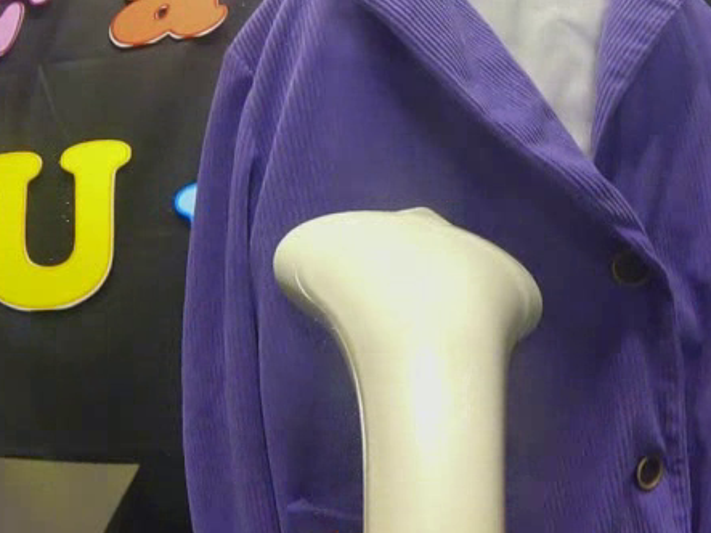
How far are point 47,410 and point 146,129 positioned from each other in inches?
22.59

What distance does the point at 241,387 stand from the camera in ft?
0.836

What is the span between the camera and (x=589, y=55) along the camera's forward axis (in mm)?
274

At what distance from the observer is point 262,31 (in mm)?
285

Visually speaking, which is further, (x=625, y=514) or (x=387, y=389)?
(x=625, y=514)

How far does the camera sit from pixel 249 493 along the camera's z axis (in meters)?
0.251

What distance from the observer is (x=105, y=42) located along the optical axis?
0.840 m

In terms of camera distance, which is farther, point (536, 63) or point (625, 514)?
point (536, 63)

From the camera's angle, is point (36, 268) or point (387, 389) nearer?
point (387, 389)

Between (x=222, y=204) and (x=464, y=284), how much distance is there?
17.6 centimetres

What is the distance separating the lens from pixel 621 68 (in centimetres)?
25.1

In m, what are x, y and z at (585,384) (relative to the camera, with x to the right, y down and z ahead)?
(0.118, 0.069, 0.247)

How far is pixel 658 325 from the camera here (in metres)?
0.241

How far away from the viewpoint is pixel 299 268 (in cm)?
16.2

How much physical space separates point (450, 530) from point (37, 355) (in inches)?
35.08

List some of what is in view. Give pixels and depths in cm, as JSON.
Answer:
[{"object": "cream plastic garment steamer", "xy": [424, 482], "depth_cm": 10.5}]

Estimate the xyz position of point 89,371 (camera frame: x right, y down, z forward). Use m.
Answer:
(-0.456, 0.189, 0.794)

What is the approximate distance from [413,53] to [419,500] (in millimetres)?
226
